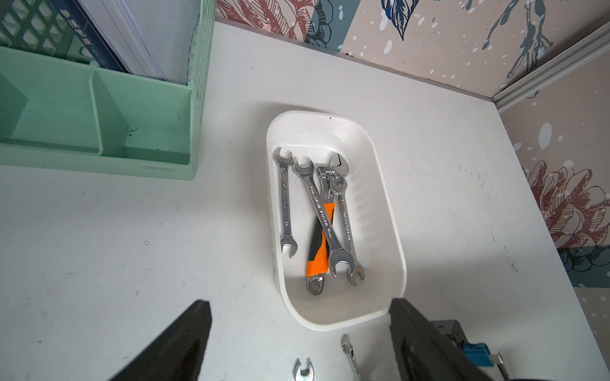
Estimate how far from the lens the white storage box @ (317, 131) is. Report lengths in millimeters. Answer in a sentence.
The depth of the white storage box @ (317, 131) is 335 mm.
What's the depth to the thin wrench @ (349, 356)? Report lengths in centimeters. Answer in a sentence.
In camera coordinates, the thin wrench @ (349, 356) has a depth of 27.8 cm.
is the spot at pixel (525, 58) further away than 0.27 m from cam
yes
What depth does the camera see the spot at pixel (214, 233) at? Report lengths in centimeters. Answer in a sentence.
Along the camera's viewing axis, the spot at pixel (214, 233) is 27.1 cm out.
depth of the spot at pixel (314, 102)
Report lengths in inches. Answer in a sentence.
From where the picture was taken, the spot at pixel (314, 102) is about 15.9 in away.
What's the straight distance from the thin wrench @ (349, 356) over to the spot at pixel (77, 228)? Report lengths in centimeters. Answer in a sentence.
As the crow flies, the thin wrench @ (349, 356) to the spot at pixel (77, 228) is 34.6 cm.
